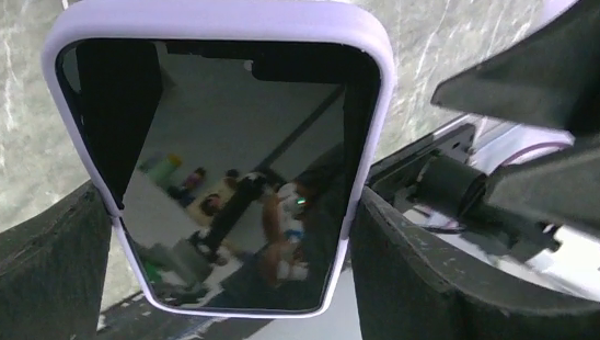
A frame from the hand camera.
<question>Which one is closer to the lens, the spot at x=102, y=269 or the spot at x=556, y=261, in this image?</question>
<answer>the spot at x=102, y=269</answer>
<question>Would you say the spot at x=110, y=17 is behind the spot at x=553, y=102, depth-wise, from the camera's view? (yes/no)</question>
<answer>no</answer>
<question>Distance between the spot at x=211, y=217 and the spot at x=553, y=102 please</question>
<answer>8.0 inches</answer>
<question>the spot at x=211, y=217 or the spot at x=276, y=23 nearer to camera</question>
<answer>the spot at x=276, y=23</answer>
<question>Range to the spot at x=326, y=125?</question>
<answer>4.3 inches</answer>
